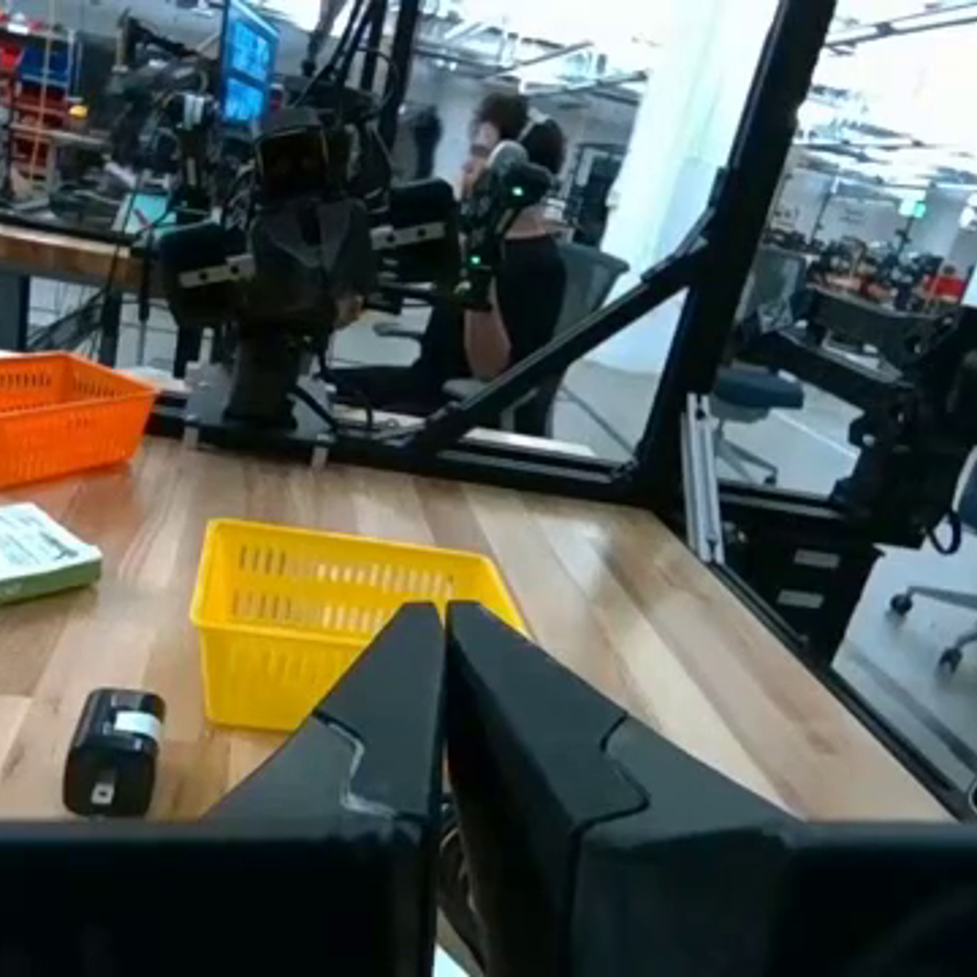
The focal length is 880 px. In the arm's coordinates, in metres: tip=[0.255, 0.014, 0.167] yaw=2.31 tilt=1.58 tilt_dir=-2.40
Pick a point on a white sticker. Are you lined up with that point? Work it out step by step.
White sticker: at (134, 720)
Going straight down, the gripper lands: below the picture
Gap right in the picture ≈ -0.078 m
Gap up in the picture ≈ 0.195 m
Picture right, in the arm's axes = (cos(yaw), sin(yaw)) = (cos(2.31), sin(2.31)) = (-0.674, 0.739)
Picture up, in the arm's axes = (-sin(yaw), cos(yaw)) = (-0.739, -0.674)
Move = gap right × picture right + gap up × picture up = -0.078 × (-0.674, 0.739) + 0.195 × (-0.739, -0.674) = (-0.092, -0.189) m
Goal = tip + move = (0.255, 0.014) + (-0.092, -0.189) = (0.163, -0.175) m
Length of the move = √((-0.092)² + (-0.189)²) = 0.210 m
Lined up (within 0.02 m)? 0.210 ≥ 0.02, so no
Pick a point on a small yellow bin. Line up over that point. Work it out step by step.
Small yellow bin: at (302, 592)
Going straight down, the gripper lands: below the picture
Gap right in the picture ≈ -0.024 m
Gap up in the picture ≈ 0.344 m
Picture right, in the arm's axes = (cos(yaw), sin(yaw)) = (cos(2.31), sin(2.31)) = (-0.674, 0.739)
Picture up, in the arm's axes = (-sin(yaw), cos(yaw)) = (-0.739, -0.674)
Move = gap right × picture right + gap up × picture up = -0.024 × (-0.674, 0.739) + 0.344 × (-0.739, -0.674) = (-0.238, -0.250) m
Goal = tip + move = (0.255, 0.014) + (-0.238, -0.250) = (0.017, -0.236) m
Length of the move = √((-0.238)² + (-0.250)²) = 0.345 m
Lined up already (within 0.02 m)? 0.345 ≥ 0.02, so no
